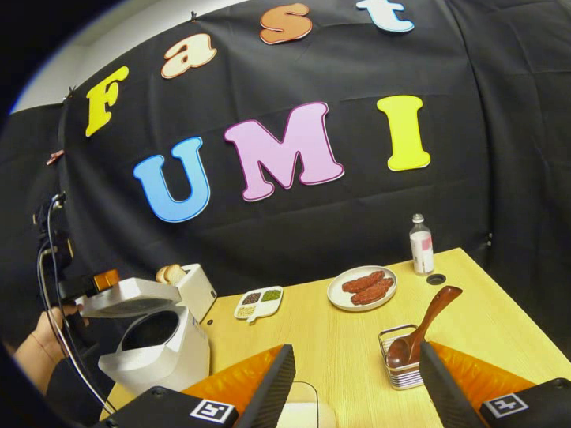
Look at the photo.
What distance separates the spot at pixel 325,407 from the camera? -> approximately 30.4 cm
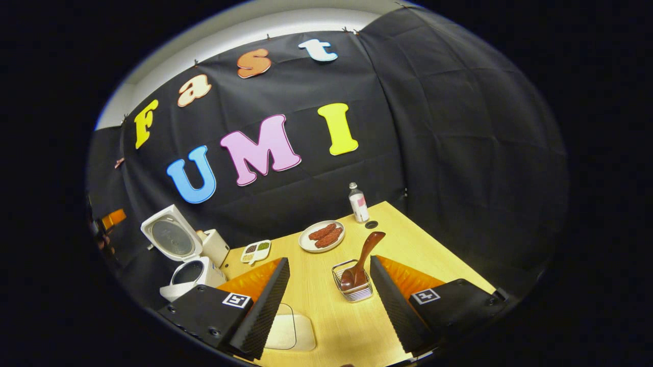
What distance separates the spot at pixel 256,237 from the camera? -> approximately 83.6 cm
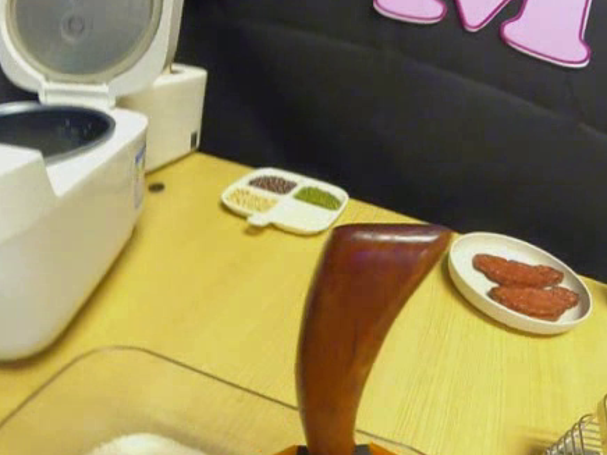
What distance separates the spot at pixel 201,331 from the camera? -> approximately 38.7 cm
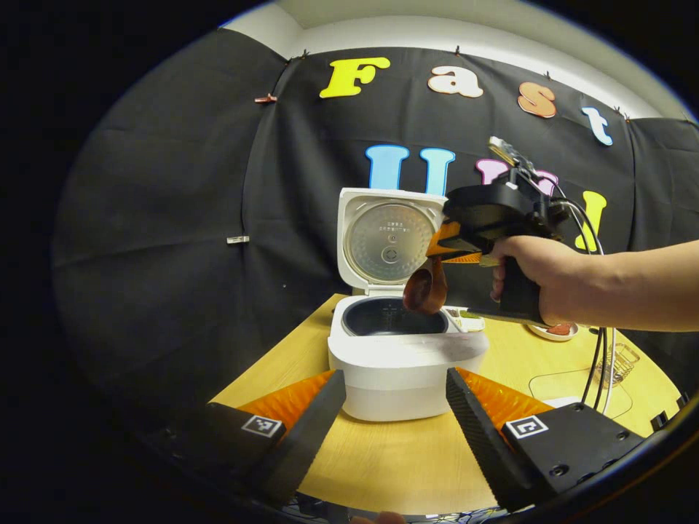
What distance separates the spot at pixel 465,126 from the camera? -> approximately 66.3 cm
